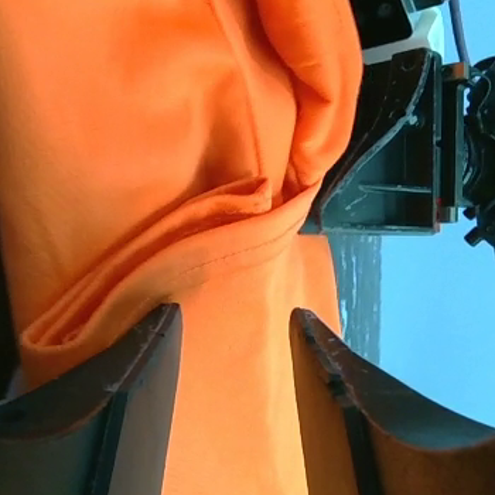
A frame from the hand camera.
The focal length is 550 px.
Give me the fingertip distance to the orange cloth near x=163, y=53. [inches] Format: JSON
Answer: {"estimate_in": 2.8}
